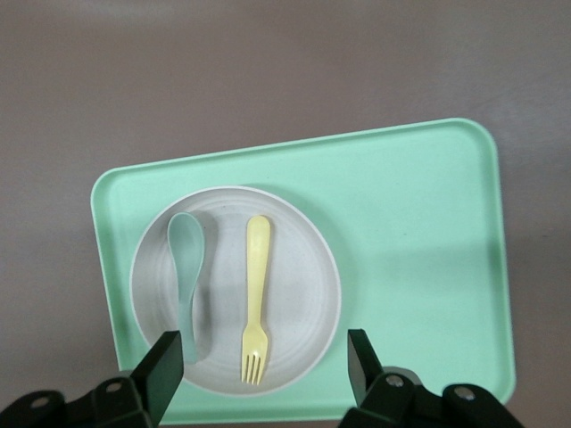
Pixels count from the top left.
Input: Does the gripper move toward the green tray at (403, 200) when it travels right?
[a] Yes [b] No
Output: [a]
Input: Compared to the plate at (302, 293), is the green tray at (403, 200) down or up on screen?
[a] down [b] up
Output: [b]
Input: Across the image, toward the spoon at (185, 229), which way does the green tray at (403, 200) need to go? Left or right?
[a] right [b] left
Output: [b]
